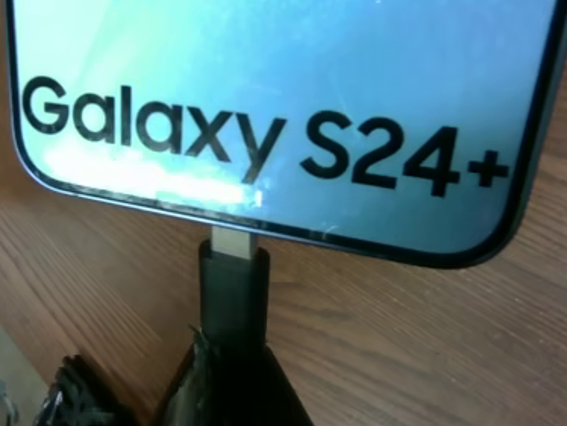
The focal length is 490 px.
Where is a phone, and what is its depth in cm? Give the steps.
Position in the image: (284, 75)
Edges: (11, 92), (555, 92)
Apparent size = 555 - 11 = 544 px
Actual size: about 7.7 cm
Depth = focal length * actual size / apparent size = 490 * 7.7 / 544 = 6.9 cm
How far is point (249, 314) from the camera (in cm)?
8.4
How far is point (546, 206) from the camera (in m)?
0.31
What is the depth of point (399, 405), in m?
0.34
